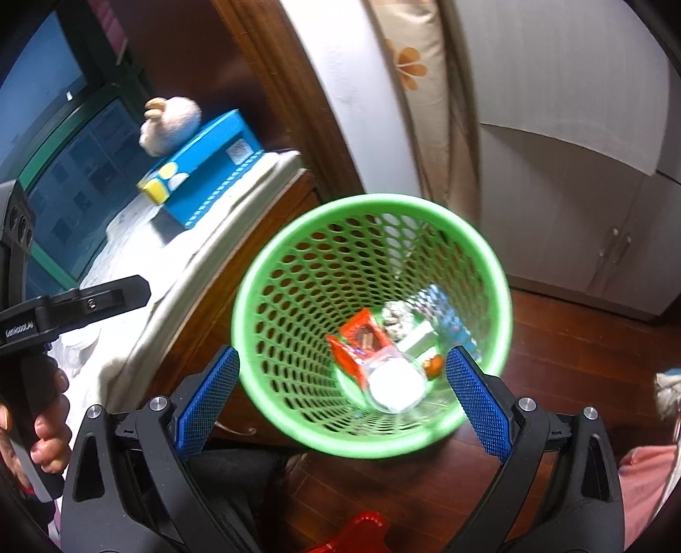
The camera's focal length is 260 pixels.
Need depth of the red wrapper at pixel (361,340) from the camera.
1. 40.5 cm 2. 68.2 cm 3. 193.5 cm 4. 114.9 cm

1. 40.5 cm

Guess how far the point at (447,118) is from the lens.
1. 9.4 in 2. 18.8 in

2. 18.8 in

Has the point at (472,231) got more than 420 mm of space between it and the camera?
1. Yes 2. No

2. No

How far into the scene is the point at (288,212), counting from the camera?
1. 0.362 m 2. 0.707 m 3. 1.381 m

1. 0.362 m

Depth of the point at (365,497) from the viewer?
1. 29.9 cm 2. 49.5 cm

2. 49.5 cm

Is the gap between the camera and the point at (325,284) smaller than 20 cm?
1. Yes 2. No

2. No

